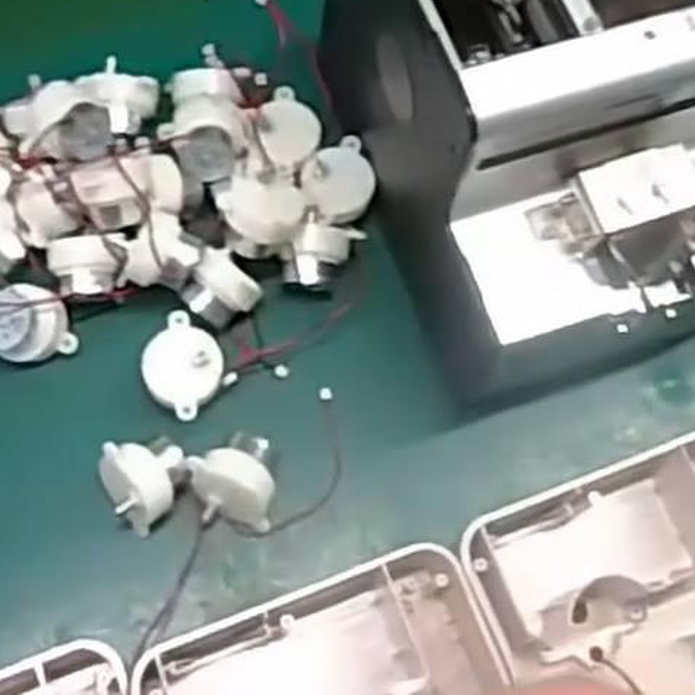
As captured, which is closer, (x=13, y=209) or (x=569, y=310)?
(x=569, y=310)

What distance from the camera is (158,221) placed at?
1.457 ft

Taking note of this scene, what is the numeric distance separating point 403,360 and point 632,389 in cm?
10.1

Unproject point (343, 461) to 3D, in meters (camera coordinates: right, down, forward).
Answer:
(-0.002, 0.048, 0.466)

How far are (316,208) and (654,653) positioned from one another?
0.225m

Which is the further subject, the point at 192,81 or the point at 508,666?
the point at 192,81

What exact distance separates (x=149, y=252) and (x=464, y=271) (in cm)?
12.6

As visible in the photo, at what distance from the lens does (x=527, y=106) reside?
1.201 ft

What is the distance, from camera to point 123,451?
426 mm

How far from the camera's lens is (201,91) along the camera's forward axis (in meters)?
0.483

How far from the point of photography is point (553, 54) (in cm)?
36.8

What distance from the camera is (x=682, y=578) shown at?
45.2 centimetres

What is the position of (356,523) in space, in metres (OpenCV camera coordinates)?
(0.003, 0.072, 0.457)

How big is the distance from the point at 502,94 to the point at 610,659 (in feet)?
0.733

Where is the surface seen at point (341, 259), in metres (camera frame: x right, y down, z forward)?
(-0.003, -0.038, 0.470)

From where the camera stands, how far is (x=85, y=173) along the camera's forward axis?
0.446m

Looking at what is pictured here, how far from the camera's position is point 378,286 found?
48.2 centimetres

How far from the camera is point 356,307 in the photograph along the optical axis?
481 millimetres

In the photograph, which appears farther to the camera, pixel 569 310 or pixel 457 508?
pixel 457 508

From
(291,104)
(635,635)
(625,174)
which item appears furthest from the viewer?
(291,104)

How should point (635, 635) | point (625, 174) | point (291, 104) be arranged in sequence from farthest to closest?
1. point (291, 104)
2. point (635, 635)
3. point (625, 174)

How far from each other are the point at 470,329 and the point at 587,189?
69 millimetres

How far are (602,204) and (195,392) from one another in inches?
6.88
